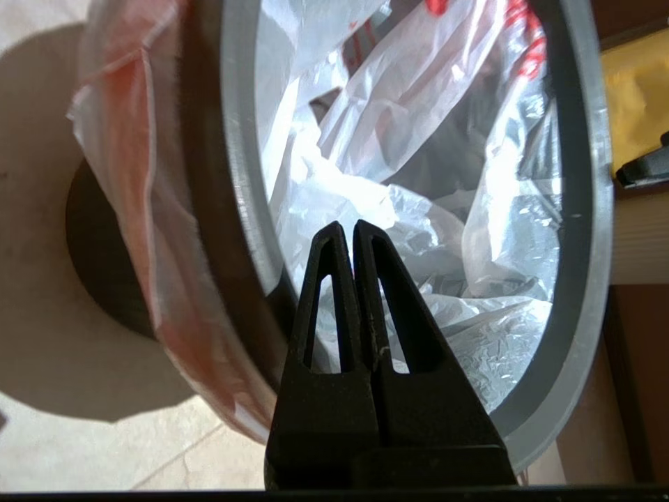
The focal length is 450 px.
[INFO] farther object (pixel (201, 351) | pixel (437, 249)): pixel (437, 249)
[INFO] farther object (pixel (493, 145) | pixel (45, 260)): pixel (45, 260)
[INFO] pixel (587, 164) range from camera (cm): 25.4
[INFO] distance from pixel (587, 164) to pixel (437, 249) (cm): 9.2
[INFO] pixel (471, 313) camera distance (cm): 24.5
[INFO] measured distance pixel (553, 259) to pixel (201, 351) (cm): 21.1
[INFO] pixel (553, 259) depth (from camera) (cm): 25.7
